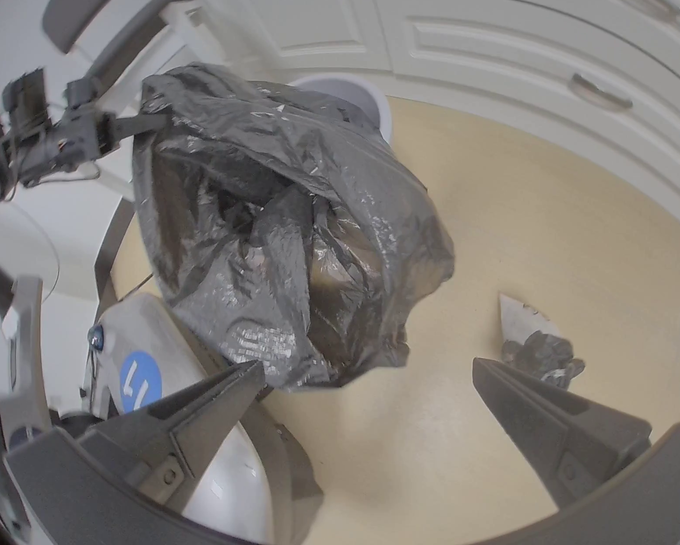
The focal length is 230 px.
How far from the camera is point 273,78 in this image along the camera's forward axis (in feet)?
1.953

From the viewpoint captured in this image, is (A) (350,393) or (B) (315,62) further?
(B) (315,62)

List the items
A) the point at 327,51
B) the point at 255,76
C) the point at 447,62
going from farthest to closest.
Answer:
1. the point at 255,76
2. the point at 327,51
3. the point at 447,62

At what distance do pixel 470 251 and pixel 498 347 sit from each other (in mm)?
160

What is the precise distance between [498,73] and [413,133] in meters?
0.212

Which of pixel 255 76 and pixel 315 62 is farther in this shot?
pixel 255 76

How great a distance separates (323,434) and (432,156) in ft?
1.839

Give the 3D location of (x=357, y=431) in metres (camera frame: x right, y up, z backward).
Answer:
(0.025, -0.268, -0.344)

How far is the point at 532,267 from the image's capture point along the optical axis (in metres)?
0.292

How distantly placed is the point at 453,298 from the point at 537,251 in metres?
0.166

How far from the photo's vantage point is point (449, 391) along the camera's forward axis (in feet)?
1.010

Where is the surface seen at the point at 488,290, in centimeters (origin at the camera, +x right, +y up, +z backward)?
(23.3, -3.3, -31.5)

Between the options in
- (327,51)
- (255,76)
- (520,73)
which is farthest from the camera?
(255,76)

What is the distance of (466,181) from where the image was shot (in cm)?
35.9

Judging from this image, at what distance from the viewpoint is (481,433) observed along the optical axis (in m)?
0.273

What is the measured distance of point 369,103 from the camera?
0.184 metres

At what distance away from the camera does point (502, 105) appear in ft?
0.992

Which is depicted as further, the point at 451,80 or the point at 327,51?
the point at 327,51

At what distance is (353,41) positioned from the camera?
33.8 cm

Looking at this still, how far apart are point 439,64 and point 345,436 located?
2.275ft

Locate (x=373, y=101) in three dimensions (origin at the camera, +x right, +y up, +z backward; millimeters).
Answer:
(29, 160, -178)

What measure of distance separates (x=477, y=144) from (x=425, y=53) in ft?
0.684

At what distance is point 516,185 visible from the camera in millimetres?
320
